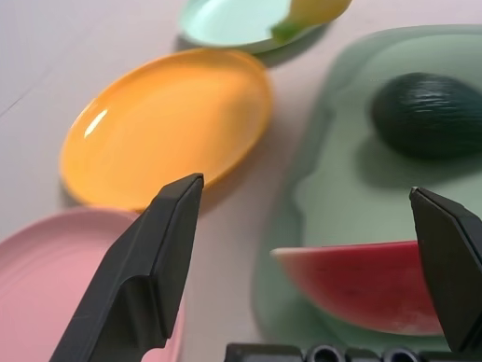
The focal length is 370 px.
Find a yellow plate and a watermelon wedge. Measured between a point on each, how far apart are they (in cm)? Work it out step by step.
Yellow plate: pixel (186, 114), depth ≈ 34.5 cm
Watermelon wedge: pixel (371, 285), depth ≈ 15.5 cm
Offset across the image ≈ 16.1 cm
Depth offset = 34.5 − 15.5 = 19.0 cm
Total distance = √(offset across the image² + depth offset²) = √(16.1² + 19.0²) = 24.9 cm
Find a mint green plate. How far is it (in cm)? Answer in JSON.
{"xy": [348, 184], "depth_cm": 26.7}
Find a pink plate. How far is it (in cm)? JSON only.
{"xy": [35, 275], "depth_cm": 26.8}
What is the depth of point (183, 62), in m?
0.386
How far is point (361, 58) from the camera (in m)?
0.348
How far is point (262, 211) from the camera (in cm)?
26.5
